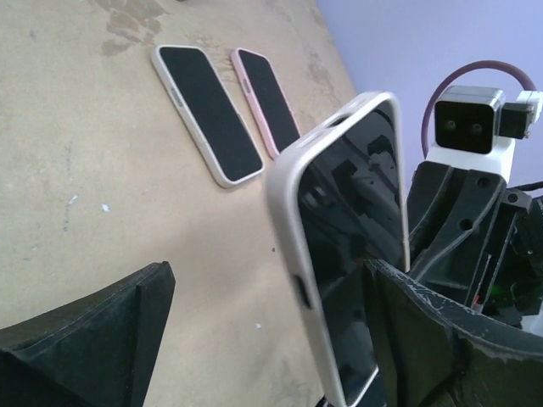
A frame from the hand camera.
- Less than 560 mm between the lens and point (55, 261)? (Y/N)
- Y
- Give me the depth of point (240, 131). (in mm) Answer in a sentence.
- From the viewpoint of this photo, point (240, 131) is 394 mm away.
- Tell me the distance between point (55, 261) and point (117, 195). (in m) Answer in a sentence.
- As the crow flies, point (55, 261) to point (117, 195) is 0.065 m.
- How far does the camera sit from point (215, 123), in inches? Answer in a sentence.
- The distance between the lens and point (215, 123) is 14.5 in.
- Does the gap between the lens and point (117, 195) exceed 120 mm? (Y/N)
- Y
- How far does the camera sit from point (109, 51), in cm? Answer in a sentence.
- Point (109, 51) sits 31.6 cm from the camera.
